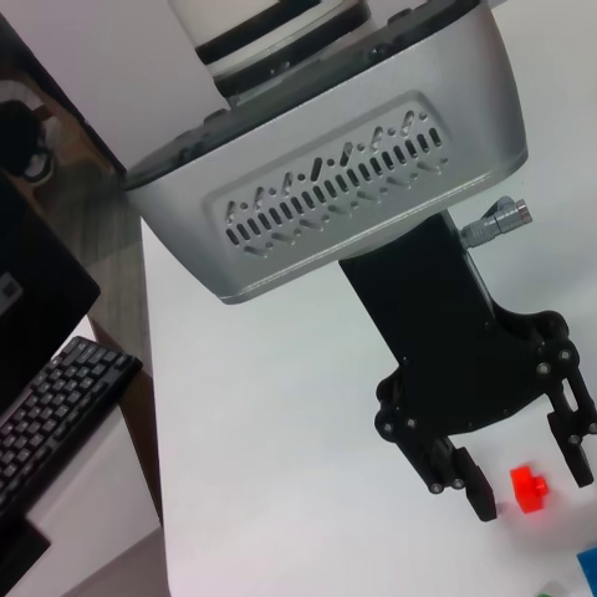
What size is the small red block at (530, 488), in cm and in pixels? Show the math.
True size ≈ 2.1 cm
Endpoints: (523, 465), (538, 510)
Size in pixels = √((538 - 523)² + (510 - 465)²) = 47 px
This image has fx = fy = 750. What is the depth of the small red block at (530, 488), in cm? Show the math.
Distance from the camera = focal length · true size / size in pixels = 750 · 2.1 / 47 = 33.5 cm
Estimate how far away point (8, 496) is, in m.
0.738
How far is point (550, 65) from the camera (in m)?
0.562
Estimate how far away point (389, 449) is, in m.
0.398
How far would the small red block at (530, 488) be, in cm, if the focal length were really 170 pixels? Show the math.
Distance from the camera = focal length · true size / size in pixels = 170 · 2.1 / 47 = 7.6 cm
